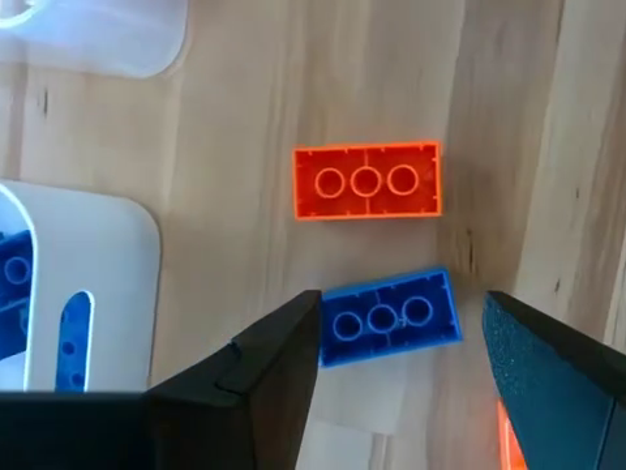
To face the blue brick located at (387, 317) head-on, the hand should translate 3 millimetres to the left and 43 millimetres down.
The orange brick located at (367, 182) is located 89 millimetres from the end effector's fingertips.
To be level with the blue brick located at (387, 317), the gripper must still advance 70 millimetres.
